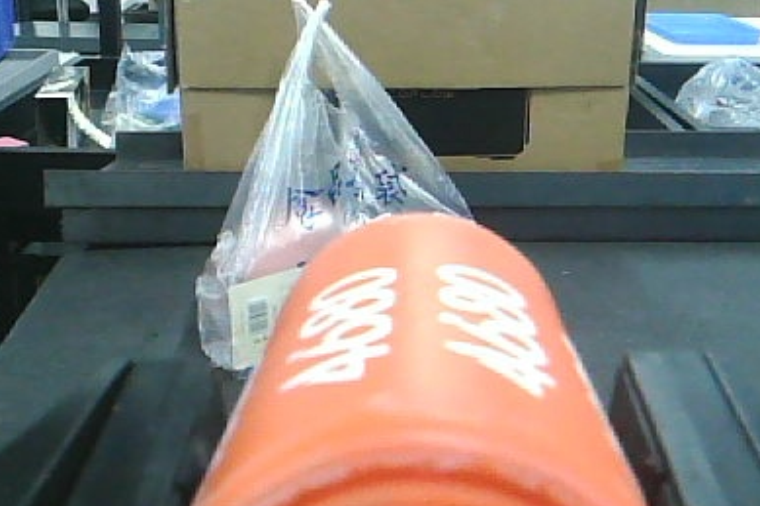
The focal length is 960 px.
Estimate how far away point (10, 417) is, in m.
0.664
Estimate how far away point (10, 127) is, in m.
1.469
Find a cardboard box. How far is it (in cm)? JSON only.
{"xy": [456, 20], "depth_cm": 92.9}
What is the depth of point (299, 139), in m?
0.742
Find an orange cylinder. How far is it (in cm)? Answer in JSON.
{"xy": [421, 489], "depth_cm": 7.9}
